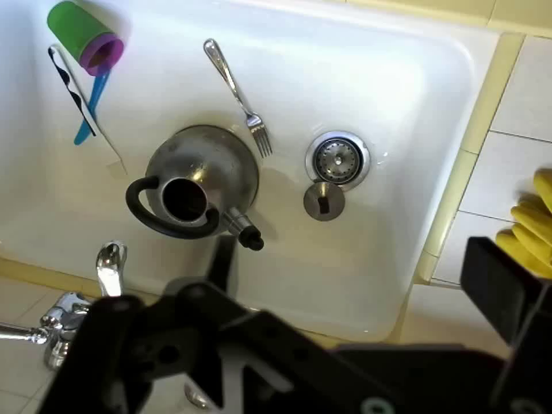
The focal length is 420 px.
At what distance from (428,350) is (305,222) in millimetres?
693

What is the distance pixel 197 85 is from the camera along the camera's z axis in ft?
2.372

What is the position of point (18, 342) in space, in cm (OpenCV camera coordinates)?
(-37.3, 19.7, 60.6)

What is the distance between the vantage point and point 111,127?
0.776 m

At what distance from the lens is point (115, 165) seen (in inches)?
31.57

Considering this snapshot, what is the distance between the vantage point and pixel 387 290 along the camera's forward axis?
694 mm

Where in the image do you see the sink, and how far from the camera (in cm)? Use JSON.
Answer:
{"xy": [353, 269], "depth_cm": 78.9}

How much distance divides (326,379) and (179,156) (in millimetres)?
632

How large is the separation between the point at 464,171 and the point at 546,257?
6.49 inches

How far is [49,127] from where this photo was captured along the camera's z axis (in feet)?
2.584

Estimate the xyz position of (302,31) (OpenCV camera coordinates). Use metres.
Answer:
(0.041, -0.271, 0.652)

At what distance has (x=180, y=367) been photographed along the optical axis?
115mm

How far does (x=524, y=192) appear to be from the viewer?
0.614 meters

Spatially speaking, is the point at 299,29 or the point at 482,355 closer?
the point at 482,355

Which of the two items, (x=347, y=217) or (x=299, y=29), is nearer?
(x=299, y=29)

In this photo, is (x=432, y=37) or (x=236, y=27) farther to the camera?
(x=236, y=27)

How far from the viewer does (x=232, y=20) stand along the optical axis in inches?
26.16

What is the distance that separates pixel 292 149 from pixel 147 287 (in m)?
0.347
